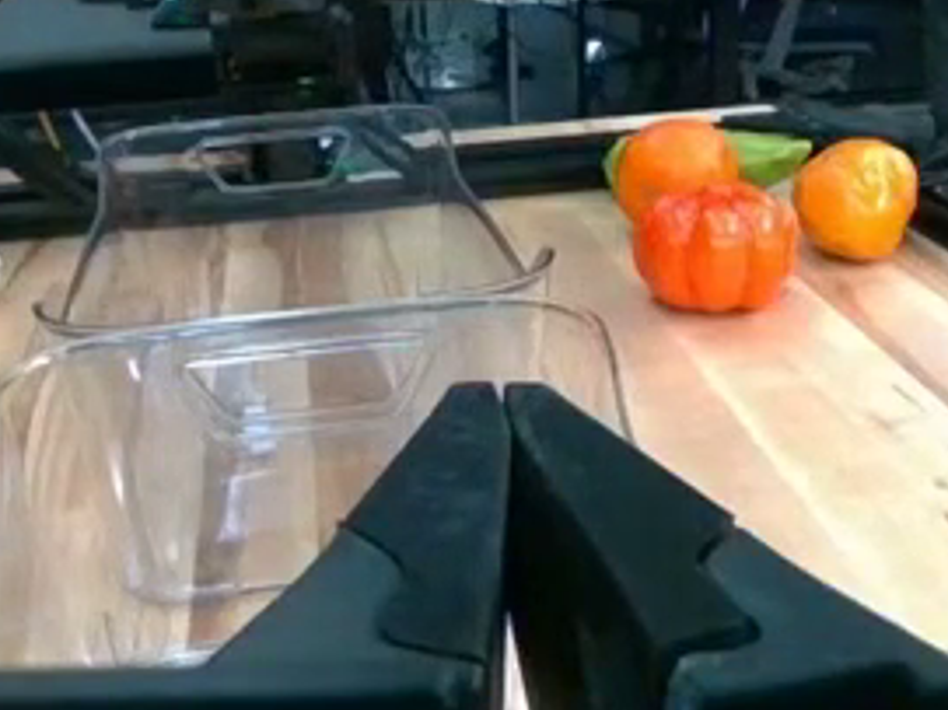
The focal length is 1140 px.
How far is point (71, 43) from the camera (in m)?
1.081
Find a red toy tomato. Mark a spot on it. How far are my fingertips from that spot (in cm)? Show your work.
Where the fingertips would meet: pixel (519, 434), depth ≈ 10.9 cm
Red toy tomato: pixel (718, 236), depth ≈ 56.4 cm
Forward = object depth − fingertip depth = 56.4 − 10.9 = 45.5 cm
Right of the fingertips ≈ 14.3 cm
Down from the fingertips ≈ -2.1 cm
Distance = √(forward² + right² + down²) = √(45.5² + 14.3² + (-2.1)²) = 47.7 cm
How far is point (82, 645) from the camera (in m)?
0.366
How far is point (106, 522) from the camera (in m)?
0.432
